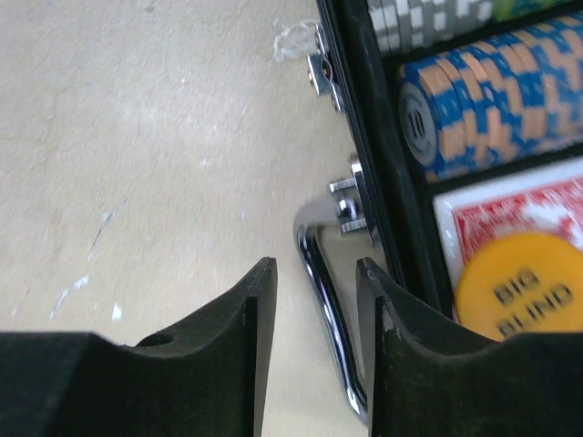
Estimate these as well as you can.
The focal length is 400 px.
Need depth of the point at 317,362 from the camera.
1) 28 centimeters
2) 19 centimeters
2) 19 centimeters
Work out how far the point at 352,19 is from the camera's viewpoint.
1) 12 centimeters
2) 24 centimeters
1) 12 centimeters
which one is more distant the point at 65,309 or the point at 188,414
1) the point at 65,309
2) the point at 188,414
1) the point at 65,309
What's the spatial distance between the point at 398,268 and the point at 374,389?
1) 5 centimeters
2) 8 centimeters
1) 5 centimeters
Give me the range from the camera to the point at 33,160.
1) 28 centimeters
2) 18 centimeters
2) 18 centimeters
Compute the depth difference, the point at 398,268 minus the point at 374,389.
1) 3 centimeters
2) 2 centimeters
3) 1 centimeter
1) 3 centimeters
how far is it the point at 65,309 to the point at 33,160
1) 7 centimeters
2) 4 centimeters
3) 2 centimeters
1) 7 centimeters
